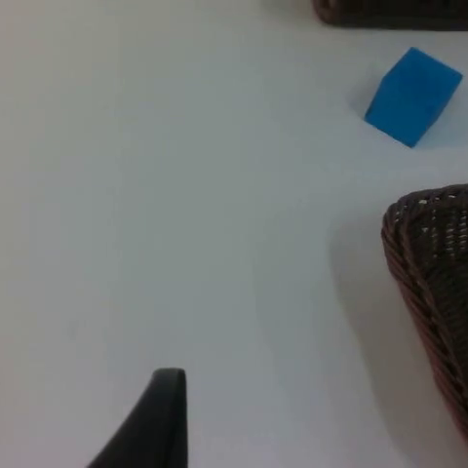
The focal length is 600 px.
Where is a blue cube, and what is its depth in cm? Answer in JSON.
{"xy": [413, 93], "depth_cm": 47.5}
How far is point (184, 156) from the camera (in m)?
0.487
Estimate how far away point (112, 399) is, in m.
0.385
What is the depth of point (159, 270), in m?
0.433
